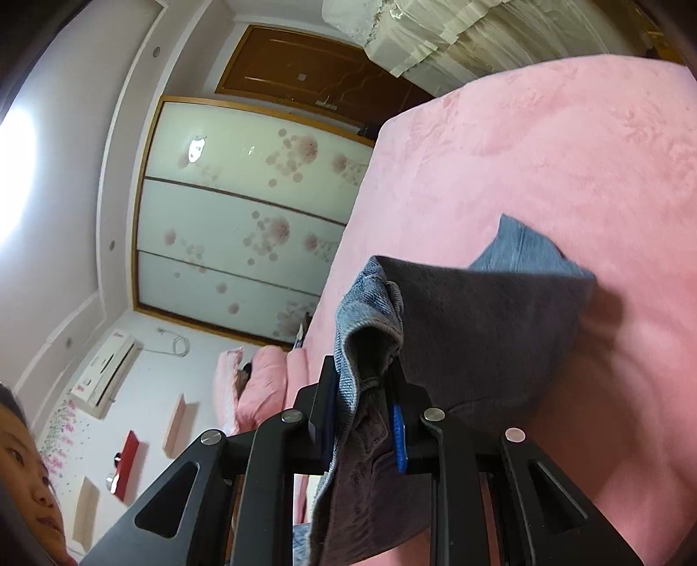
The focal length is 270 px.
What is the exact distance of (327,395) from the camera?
8.4 centimetres

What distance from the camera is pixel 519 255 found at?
35.2 centimetres

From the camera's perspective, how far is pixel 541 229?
326 mm

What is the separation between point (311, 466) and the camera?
62 millimetres

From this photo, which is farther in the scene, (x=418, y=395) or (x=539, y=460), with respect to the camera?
(x=418, y=395)

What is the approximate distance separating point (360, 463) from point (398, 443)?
30 millimetres

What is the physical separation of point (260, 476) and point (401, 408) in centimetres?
4.8

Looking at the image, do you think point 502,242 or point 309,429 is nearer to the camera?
point 309,429

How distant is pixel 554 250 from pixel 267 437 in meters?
0.39

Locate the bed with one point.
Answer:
[566,174]

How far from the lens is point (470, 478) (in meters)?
0.05

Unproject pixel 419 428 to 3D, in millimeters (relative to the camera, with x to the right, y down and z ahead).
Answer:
(20, 42, 72)

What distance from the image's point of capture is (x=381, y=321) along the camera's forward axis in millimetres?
89

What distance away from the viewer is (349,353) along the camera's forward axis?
0.299 ft

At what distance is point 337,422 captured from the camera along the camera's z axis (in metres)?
0.08

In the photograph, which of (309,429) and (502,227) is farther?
(502,227)

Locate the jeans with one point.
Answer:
(487, 322)

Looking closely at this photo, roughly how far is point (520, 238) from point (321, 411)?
0.41m

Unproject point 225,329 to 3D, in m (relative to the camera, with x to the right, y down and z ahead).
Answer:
(-1.368, 0.423, 2.614)
